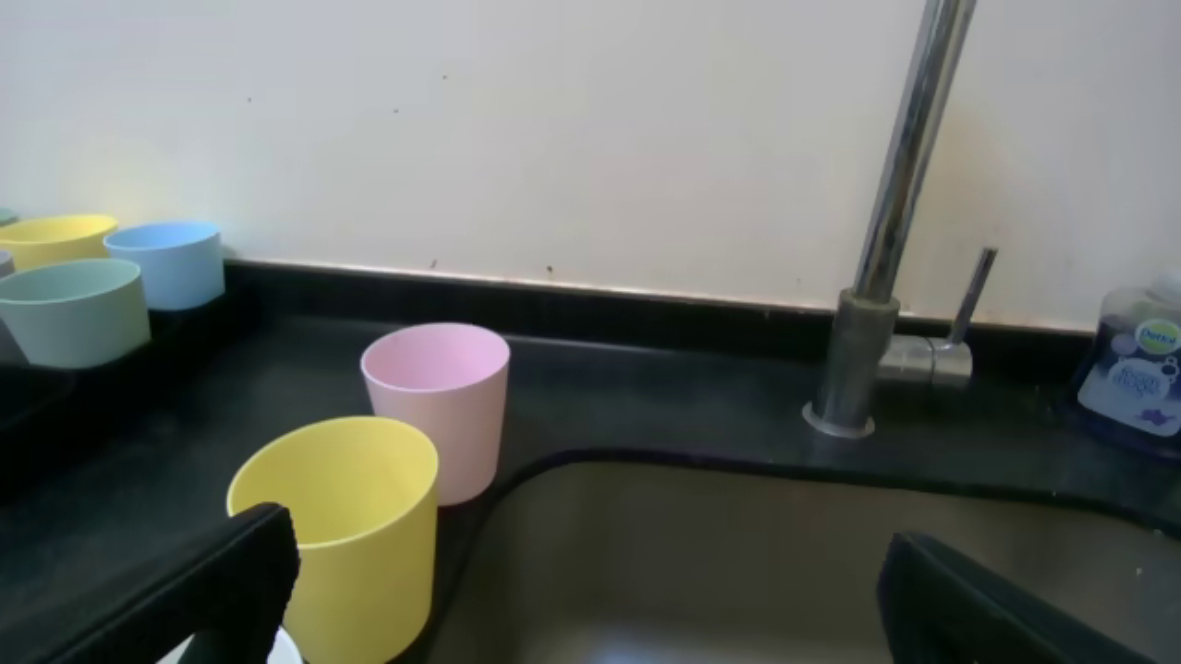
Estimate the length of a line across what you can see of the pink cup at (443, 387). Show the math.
Physical span ≈ 9.8 cm
Edges: (424, 325), (477, 494)
Apparent span = sqrt((477 - 424)^2 + (494 - 325)^2) = 177 px
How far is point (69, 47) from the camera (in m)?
0.47
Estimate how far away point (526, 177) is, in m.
0.48
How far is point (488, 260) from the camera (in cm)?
50.6
